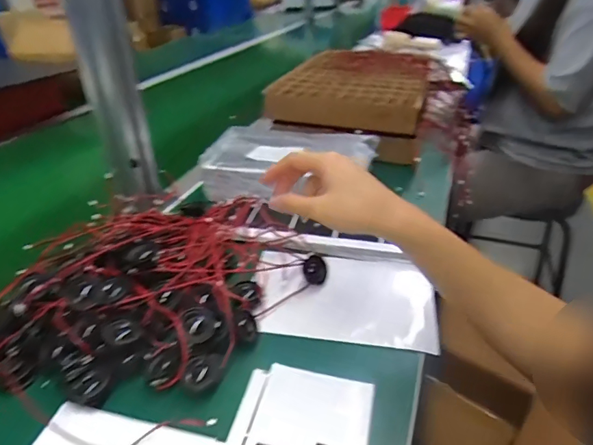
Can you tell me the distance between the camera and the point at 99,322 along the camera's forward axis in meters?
0.360

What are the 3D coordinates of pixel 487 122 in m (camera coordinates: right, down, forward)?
(0.462, -0.243, 1.058)

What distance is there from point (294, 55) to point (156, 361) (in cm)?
208.1

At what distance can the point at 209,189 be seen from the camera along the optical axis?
0.595 m

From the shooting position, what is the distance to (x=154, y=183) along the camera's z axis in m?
0.540

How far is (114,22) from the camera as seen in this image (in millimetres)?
445

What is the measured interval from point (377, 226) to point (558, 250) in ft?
4.610

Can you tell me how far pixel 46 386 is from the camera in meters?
0.349

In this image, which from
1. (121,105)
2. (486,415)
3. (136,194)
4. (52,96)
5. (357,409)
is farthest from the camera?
(52,96)

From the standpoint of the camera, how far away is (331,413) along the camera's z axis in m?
0.345

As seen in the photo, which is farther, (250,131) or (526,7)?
(526,7)

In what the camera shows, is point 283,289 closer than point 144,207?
Yes

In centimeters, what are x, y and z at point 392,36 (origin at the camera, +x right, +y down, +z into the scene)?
(33.7, -65.5, 154.1)

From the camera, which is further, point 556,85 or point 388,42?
point 388,42

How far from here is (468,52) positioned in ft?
5.061

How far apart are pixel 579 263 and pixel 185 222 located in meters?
1.584

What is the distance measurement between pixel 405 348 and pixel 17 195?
75.9 cm

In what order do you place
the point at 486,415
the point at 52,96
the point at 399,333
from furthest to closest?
the point at 52,96, the point at 486,415, the point at 399,333

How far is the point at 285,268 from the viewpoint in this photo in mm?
445

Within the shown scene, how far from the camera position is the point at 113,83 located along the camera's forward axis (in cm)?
46.8

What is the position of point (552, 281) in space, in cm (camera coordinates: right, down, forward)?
(93.5, 21.6, 159.4)

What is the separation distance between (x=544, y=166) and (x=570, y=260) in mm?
665

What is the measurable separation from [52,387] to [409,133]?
55.3 cm
